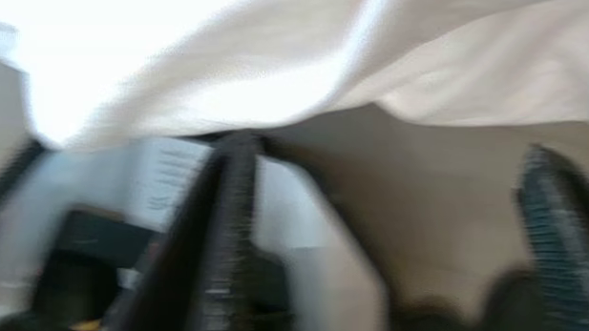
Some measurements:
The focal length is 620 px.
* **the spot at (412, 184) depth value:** 824 millimeters
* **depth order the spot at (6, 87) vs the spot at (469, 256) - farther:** the spot at (6, 87)
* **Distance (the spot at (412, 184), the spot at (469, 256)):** 124 millimeters
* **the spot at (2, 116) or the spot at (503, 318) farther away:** the spot at (2, 116)
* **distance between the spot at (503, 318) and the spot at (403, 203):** 203 millimeters
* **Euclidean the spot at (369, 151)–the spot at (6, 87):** 545 millimeters
